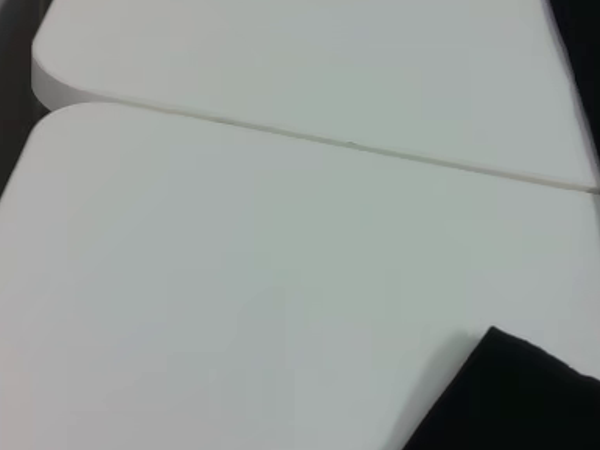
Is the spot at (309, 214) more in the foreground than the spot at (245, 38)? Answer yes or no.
yes
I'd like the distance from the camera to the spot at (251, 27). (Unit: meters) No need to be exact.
Close to 0.42 metres.
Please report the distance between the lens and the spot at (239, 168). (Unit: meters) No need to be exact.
It's roughly 0.35 metres from the lens.
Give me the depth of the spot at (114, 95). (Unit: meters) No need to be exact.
Around 0.36 metres.
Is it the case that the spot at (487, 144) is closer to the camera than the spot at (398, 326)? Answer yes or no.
no
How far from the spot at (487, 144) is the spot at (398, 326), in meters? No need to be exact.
Approximately 0.12 metres.
